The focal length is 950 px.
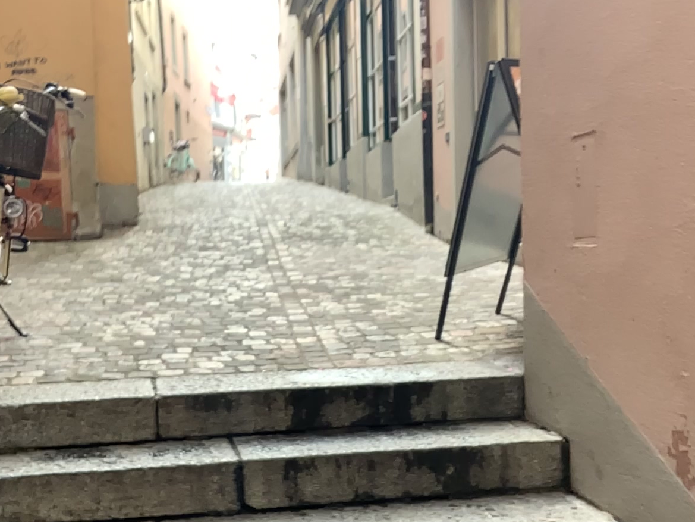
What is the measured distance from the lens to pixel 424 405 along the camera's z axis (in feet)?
11.0

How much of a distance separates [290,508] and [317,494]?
0.36 ft

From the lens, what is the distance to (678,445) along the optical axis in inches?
91.2

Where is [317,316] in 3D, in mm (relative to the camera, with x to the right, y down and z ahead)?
(-137, 248, 4285)

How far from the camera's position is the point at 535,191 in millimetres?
3149

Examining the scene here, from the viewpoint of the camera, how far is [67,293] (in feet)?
15.2

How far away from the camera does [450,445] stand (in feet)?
9.54

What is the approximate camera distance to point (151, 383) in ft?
10.8

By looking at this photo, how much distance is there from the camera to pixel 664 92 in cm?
236

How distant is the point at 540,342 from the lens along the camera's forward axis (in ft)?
10.4

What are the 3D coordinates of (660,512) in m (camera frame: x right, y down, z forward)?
(0.78, 0.63, 2.40)

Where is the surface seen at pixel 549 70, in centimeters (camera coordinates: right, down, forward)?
(62, -58, 303)

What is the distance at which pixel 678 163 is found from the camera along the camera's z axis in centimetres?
231

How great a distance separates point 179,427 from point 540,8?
5.80ft

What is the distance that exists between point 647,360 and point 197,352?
6.10ft
